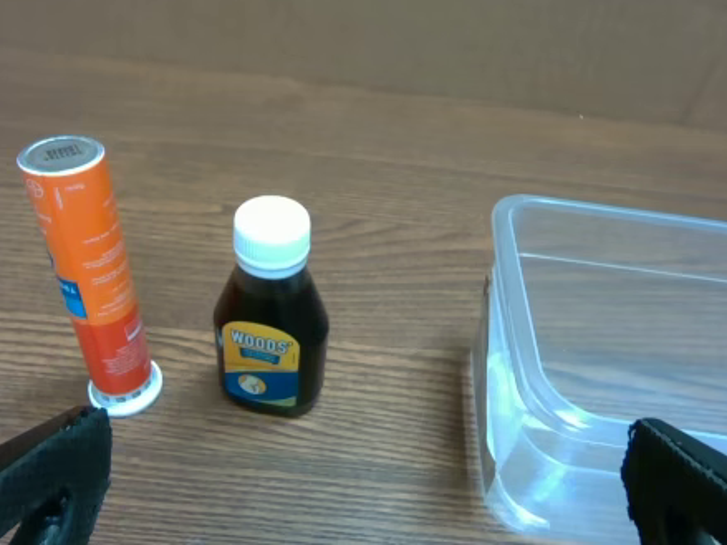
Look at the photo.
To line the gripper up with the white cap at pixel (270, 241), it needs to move 35 millimetres to the left.
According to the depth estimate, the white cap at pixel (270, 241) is 201 millimetres from the camera.
